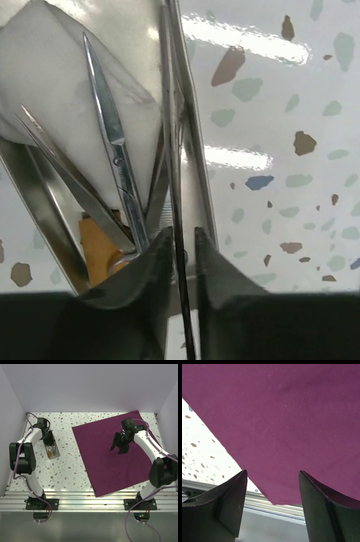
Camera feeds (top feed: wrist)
Is the tray near (32, 195) left or right of the gripper, and by how much (inches)? Round it. Tell me briefly.
3 inches left.
How far must the arm move sideways so the gripper is aligned with the orange strip near (99, 248) (inches)? Round it. Tell me briefly.
2 inches left, roughly.
Estimate how much forward motion is left before the fingertips come level with the thin steel instrument near (170, 112). Measure in inches. Round it. Tell me briefly.
2 inches more.
